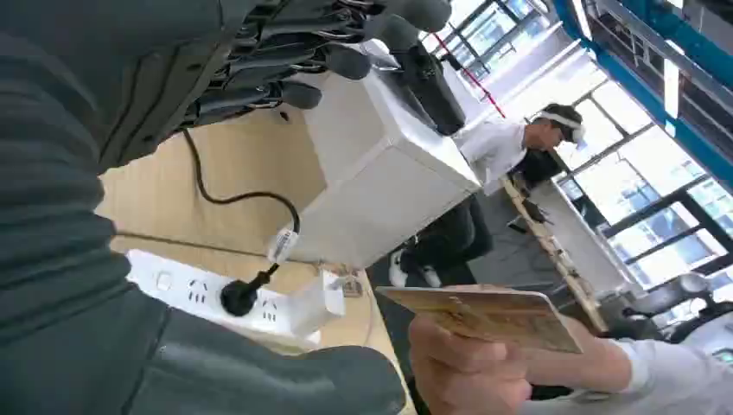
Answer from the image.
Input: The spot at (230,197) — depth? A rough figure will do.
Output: 20 inches
